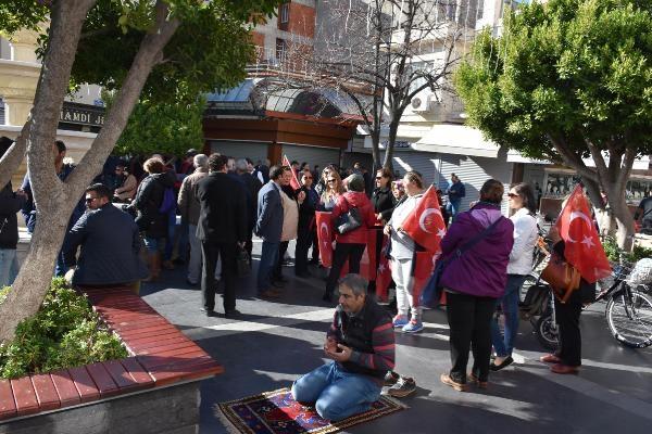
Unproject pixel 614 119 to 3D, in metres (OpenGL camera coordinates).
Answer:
(4.31, 1.45, -8.38)

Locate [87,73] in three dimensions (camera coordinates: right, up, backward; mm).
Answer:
(-2060, 1243, -4844)

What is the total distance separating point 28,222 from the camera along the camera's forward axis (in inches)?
215

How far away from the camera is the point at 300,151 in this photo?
2539 centimetres

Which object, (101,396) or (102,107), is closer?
(101,396)

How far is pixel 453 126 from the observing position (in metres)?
21.2

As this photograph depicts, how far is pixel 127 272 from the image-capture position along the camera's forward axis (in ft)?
15.4

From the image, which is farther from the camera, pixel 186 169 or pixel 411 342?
pixel 186 169

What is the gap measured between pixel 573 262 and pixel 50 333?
4369mm

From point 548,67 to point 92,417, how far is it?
826 centimetres

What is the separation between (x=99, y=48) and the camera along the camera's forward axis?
184 inches

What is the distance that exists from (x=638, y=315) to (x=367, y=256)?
10.8 ft

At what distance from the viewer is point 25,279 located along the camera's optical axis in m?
3.57

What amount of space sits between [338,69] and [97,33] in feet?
33.0

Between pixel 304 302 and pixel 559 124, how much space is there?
4924 mm

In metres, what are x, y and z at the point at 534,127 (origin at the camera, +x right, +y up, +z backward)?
(3.38, 1.46, -9.12)

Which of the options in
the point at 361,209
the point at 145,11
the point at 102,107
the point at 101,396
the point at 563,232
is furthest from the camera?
the point at 102,107

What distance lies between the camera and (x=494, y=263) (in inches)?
179

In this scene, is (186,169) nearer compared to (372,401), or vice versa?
(372,401)

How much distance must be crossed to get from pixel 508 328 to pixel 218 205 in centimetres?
317

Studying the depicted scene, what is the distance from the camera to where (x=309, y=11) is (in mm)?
29594

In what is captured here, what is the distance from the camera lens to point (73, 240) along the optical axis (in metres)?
4.55

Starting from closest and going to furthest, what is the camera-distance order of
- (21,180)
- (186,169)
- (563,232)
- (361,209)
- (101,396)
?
(101,396) → (563,232) → (361,209) → (21,180) → (186,169)
